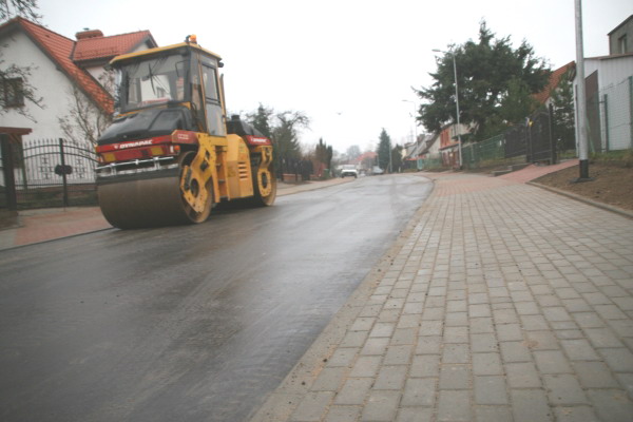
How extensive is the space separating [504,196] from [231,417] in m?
10.2

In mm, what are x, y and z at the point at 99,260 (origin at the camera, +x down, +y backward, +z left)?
(664, -6434, 2933)

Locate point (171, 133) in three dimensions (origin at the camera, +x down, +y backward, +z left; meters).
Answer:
(-1.44, -8.85, 2.70)

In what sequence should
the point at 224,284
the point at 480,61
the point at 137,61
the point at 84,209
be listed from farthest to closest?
the point at 480,61
the point at 84,209
the point at 137,61
the point at 224,284

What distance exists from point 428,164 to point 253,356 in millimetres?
71657

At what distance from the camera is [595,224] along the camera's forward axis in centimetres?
641

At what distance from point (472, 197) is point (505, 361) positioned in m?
9.80

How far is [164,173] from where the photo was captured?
8.78m

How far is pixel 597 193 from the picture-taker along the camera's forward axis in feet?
29.6

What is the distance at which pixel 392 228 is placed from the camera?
8.04 meters

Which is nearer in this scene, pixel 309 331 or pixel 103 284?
pixel 309 331

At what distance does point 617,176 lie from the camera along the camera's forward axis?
10.2 meters

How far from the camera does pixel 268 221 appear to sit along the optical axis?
9.95m

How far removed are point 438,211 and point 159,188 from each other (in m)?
5.42

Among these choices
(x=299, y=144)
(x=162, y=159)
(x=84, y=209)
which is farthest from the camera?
(x=299, y=144)

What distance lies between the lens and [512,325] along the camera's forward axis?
3104 mm

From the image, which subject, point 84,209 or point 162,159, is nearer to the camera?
point 162,159

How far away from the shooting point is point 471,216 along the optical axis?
8398 mm

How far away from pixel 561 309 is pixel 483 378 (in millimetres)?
1214

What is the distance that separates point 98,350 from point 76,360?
156mm

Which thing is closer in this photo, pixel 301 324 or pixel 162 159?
pixel 301 324

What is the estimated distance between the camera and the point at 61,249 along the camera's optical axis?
7.66 meters

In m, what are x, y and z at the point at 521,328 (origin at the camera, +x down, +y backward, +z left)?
(0.75, -3.04, -1.31)
